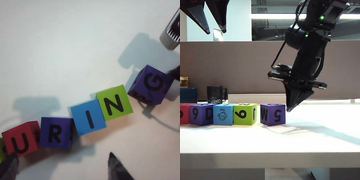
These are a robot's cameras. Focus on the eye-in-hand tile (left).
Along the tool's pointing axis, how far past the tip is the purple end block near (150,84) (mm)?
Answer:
190 millimeters
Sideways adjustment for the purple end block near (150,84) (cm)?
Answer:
right: 12.7 centimeters
